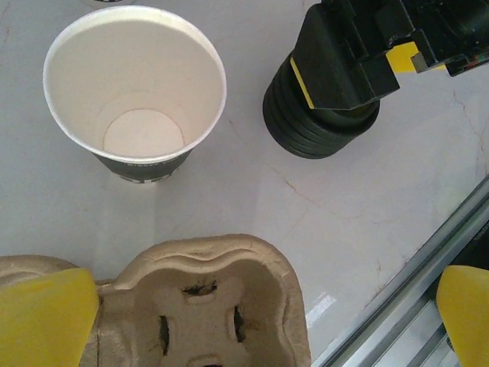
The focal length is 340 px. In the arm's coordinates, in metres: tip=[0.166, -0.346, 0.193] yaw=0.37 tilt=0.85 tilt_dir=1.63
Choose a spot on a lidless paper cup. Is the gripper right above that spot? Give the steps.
Lidless paper cup: pixel (134, 93)
Where the gripper would land: (198, 284)
Gap right in the picture ≈ -0.052 m
Gap up in the picture ≈ 0.131 m
Picture right, in the arm's axes = (cos(yaw), sin(yaw)) = (cos(0.37), sin(0.37)) = (0.932, 0.362)
Picture up, in the arm's axes = (-sin(yaw), cos(yaw)) = (-0.362, 0.932)
Move = gap right · picture right + gap up · picture up = -0.052 · (0.932, 0.362) + 0.131 · (-0.362, 0.932) = (-0.096, 0.103) m
Target = tip + move = (0.166, -0.346) + (-0.096, 0.103) = (0.070, -0.243) m
Length of the move = √((-0.096)² + 0.103²) = 0.141 m
Lined up (within 0.02 m)? 0.141 ≥ 0.02, so no
